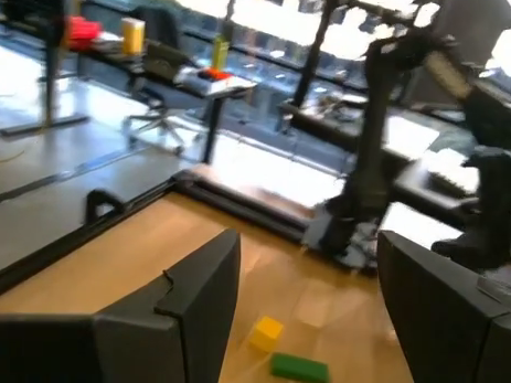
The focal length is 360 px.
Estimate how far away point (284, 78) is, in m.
3.445
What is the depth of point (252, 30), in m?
3.390
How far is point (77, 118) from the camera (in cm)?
326.9
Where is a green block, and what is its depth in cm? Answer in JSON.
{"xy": [291, 366], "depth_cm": 45.1}
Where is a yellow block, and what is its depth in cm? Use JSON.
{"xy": [267, 328], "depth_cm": 47.9}
